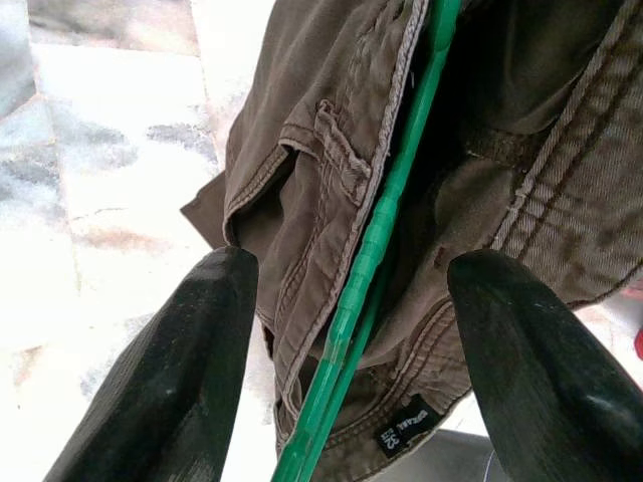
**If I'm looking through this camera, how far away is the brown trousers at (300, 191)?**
roughly 156 millimeters

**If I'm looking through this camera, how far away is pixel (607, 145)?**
roughly 88 millimeters

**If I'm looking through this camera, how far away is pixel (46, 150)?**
roughly 727 millimeters

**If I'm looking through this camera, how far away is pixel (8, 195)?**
roughly 693 millimeters

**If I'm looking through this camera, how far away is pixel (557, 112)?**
roughly 96 millimeters

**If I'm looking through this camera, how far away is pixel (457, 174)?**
roughly 114 millimeters

